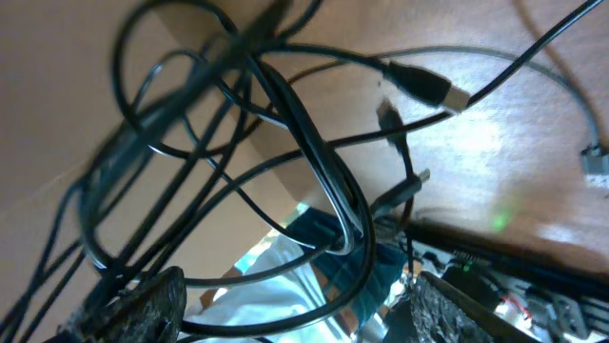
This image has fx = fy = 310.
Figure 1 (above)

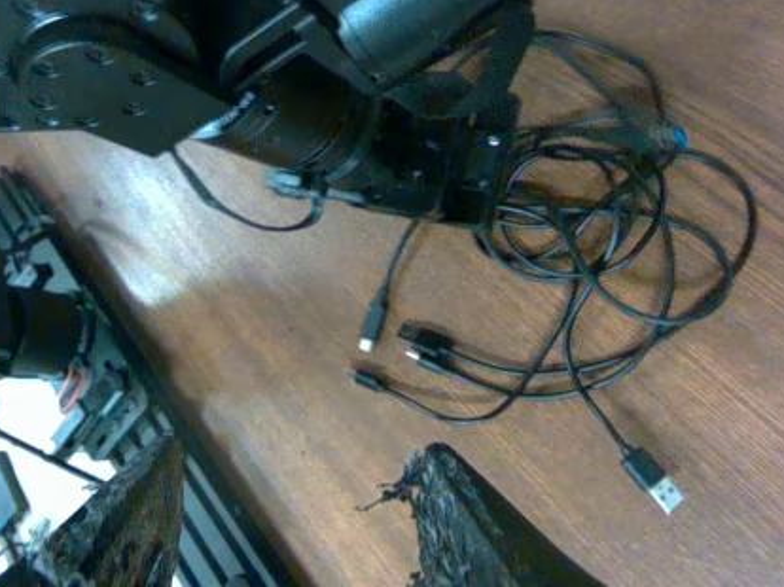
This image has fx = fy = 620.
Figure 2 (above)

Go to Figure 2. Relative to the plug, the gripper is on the left.
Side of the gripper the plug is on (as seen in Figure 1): right
